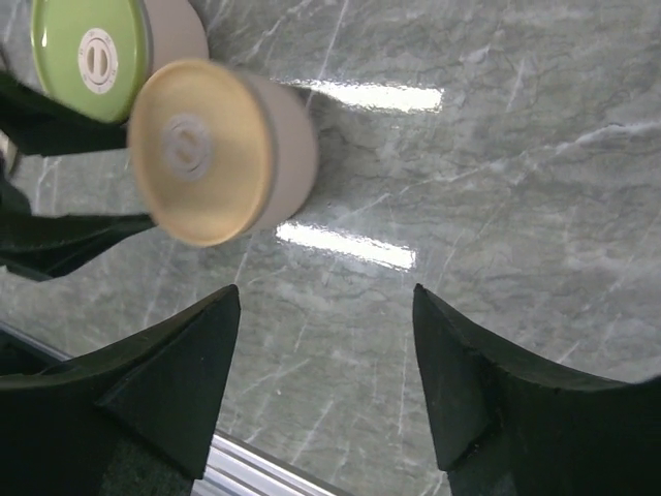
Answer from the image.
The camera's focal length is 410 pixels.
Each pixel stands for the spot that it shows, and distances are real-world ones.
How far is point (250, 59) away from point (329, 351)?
236 mm
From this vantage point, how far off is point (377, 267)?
295 mm
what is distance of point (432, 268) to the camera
278 mm
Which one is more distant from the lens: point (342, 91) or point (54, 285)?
point (54, 285)
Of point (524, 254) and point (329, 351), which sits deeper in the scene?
point (329, 351)
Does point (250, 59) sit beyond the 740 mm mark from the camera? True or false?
false
